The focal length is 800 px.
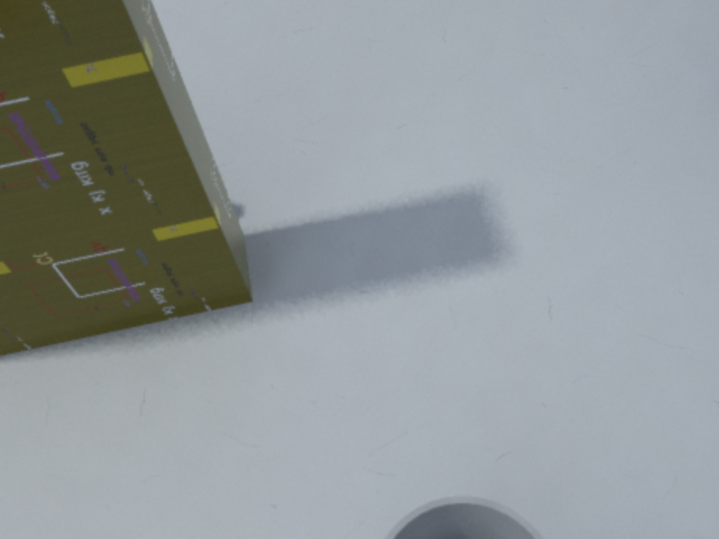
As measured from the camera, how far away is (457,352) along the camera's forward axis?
1.512ft

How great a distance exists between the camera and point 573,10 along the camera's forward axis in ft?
1.980

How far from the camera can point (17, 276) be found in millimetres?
430

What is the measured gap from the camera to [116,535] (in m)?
0.424

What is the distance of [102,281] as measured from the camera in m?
0.447

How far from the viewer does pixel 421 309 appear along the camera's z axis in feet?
1.571

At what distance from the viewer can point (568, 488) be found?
413mm

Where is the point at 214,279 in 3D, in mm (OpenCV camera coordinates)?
(-84, 6, 466)

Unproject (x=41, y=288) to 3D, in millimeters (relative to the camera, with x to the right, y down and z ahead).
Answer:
(-175, 11, 443)

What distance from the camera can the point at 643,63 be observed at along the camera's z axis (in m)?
0.567

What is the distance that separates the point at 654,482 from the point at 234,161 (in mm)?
335

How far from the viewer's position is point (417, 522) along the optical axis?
0.337m

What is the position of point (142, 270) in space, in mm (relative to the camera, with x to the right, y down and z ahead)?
(-120, 1, 446)
